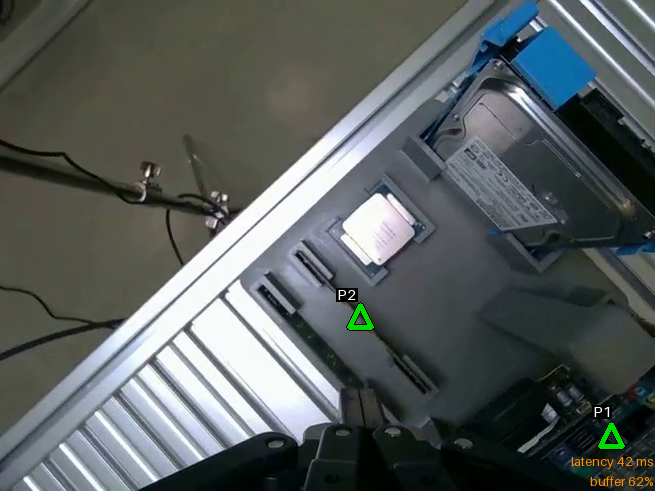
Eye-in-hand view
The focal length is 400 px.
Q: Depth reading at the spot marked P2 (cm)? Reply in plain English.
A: The spot marked P2 appears at a camera distance of 30.5cm.
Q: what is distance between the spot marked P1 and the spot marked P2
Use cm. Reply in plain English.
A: The spot marked P1 and the spot marked P2 are 18.1cm apart.
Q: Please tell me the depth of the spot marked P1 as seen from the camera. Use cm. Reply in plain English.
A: The estimated depth of the spot marked P1 from the camera is 26.1cm.
